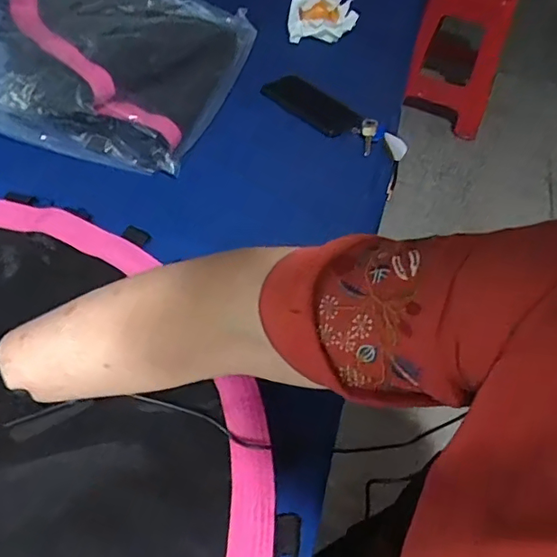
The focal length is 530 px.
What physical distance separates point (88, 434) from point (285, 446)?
0.588ft

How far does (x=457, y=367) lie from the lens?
0.863 feet

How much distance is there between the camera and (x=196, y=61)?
78.9 centimetres

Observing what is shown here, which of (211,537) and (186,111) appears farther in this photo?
(186,111)

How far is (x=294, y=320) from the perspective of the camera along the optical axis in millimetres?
309

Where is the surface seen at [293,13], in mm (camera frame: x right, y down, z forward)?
(26, -470, 943)

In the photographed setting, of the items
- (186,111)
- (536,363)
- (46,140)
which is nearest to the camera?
(536,363)

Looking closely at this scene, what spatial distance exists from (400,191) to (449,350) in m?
1.623

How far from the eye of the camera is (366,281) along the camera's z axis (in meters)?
0.287

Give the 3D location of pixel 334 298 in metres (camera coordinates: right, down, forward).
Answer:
(0.031, 0.011, 0.297)

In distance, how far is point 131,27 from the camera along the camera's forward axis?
2.426 ft

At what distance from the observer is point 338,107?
0.791 meters

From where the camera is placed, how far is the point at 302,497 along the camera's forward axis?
1.514ft

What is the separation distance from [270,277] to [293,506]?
0.784 feet

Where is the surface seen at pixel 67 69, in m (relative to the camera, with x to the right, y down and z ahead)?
(-0.267, -0.263, 0.672)

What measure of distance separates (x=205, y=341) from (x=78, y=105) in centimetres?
47.1

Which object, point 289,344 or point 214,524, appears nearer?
point 289,344

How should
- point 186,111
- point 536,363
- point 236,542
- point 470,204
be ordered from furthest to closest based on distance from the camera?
point 470,204 → point 186,111 → point 236,542 → point 536,363

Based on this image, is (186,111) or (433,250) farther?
(186,111)

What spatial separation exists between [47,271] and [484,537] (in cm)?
50.1

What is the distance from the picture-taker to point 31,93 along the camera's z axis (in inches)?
26.80

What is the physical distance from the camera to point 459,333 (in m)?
0.253

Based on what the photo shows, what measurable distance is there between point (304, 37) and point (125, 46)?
0.346 meters
